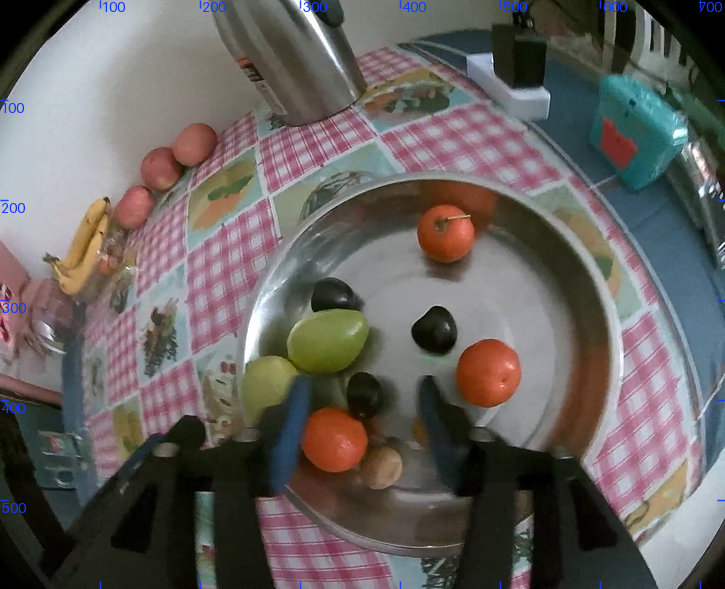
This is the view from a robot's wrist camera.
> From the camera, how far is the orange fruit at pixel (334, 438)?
around 5.3 in
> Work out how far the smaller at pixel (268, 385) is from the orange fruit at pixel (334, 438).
around 1.8 in
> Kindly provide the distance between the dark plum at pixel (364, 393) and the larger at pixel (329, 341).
around 1.3 in
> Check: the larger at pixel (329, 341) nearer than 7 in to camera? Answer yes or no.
yes
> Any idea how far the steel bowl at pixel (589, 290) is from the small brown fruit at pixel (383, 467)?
around 6.0 in
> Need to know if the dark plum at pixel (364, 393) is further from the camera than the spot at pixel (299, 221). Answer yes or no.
no
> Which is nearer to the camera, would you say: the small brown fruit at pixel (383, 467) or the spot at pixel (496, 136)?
the small brown fruit at pixel (383, 467)
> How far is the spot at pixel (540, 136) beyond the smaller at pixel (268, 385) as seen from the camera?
around 1.4 in
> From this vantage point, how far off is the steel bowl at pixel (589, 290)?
around 4.6 in
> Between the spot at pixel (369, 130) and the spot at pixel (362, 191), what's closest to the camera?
the spot at pixel (362, 191)
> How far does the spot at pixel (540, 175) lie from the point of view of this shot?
around 6.7 in
